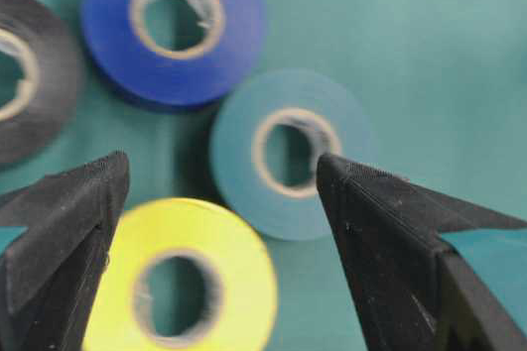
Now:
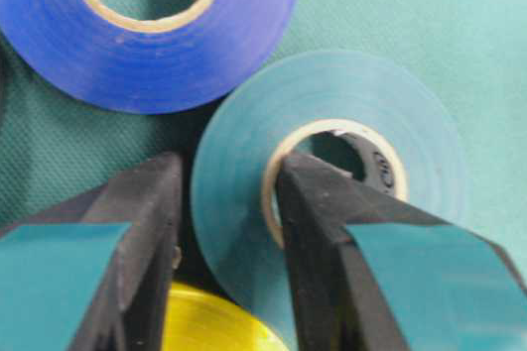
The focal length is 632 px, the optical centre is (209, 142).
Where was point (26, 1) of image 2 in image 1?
[109, 38]
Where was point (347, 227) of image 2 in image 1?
on the gripper
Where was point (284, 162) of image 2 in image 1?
moved
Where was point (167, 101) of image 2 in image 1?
[192, 96]
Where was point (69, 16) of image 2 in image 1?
[134, 47]
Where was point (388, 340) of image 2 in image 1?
on the gripper
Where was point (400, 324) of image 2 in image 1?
on the gripper
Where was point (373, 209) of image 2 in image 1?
on the gripper
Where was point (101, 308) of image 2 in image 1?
on the gripper
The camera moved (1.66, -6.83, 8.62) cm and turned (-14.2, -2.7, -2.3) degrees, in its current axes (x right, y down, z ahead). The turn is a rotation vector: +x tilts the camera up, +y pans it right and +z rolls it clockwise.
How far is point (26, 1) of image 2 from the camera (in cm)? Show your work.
Match in image 1: (109, 38)
Lens distortion: small
With the camera's turn undone = (109, 38) rotated by (14.2, 2.7, 2.3) degrees = (141, -136)
Shift in y = -136 − 1 = -137 px
Pixels from centre = -136 − 142 = -278 px
Depth = (focal length × move down − pixels from centre × move ahead) / shift = (632 × (-6.83) − (-278) × 8.62) / (-137) = (-4316.56 − (-2396.36)) / (-137) = -1920.2 / (-137) = 14.0 cm
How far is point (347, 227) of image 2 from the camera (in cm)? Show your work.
Match in image 1: it moves with the camera, so can't triangulate
Depth ≈ 9.9 cm
